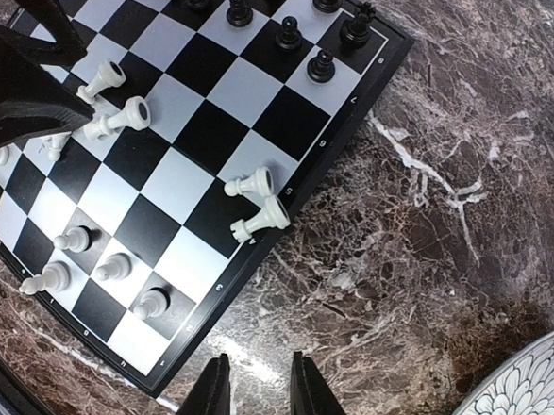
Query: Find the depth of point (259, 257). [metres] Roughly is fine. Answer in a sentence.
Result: Point (259, 257) lies at roughly 0.17 m from the camera.
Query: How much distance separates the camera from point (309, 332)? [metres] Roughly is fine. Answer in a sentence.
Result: Point (309, 332) lies at roughly 0.19 m from the camera.
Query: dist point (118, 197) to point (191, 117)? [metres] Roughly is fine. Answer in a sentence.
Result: From point (118, 197) to point (191, 117) it is 0.06 m.
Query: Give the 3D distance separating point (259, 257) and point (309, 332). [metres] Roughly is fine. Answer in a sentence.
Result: Taking depth into account, point (259, 257) and point (309, 332) are 0.06 m apart.
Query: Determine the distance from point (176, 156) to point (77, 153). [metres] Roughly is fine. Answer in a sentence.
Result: In the real scene, point (176, 156) and point (77, 153) are separated by 0.07 m, point to point.
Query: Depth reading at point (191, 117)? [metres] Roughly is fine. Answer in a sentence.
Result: Measured from the camera, point (191, 117) is 0.17 m away.
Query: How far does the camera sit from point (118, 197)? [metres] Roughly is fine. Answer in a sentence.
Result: The estimated depth of point (118, 197) from the camera is 0.17 m.
